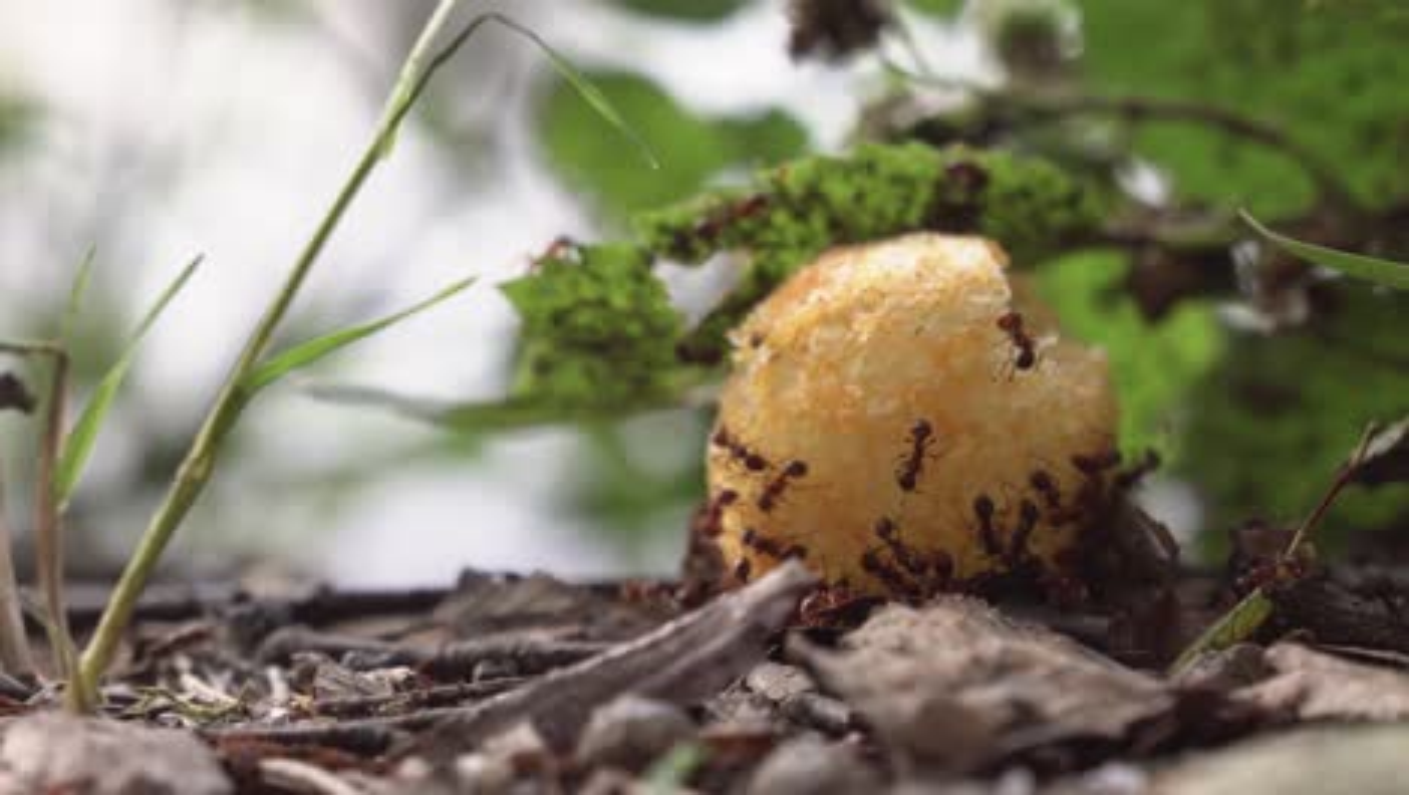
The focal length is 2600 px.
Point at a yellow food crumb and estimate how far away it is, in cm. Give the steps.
Location: (907, 423)
Edges: (712, 444), (1112, 402)
Span in the image = sqrt((1112 - 712)^2 + (444 - 402)^2) = 402 px
True span: about 3.8 cm
Distance from the camera = focal length * true span / span in the image = 2600 * 3.8 / 402 = 24.6 cm
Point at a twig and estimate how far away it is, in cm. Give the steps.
Location: (591, 679)
Edges: (206, 733), (808, 588)
Span in the image = sqrt((808 - 206)^2 + (733 - 588)^2) = 619 px
True span: about 4.9 cm
Distance from the camera = focal length * true span / span in the image = 2600 * 4.9 / 619 = 20.6 cm
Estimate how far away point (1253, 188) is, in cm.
34.4
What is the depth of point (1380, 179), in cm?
33.4
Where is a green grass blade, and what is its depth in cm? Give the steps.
Location: (543, 46)
Edges: (404, 73), (648, 146)
Span in the image = sqrt((648 - 404)^2 + (146 - 73)^2) = 255 px
True span: about 2.2 cm
Distance from the camera = focal length * true span / span in the image = 2600 * 2.2 / 255 = 22.4 cm
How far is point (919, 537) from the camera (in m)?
0.25
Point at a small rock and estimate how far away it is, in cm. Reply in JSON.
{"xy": [633, 733], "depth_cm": 19.3}
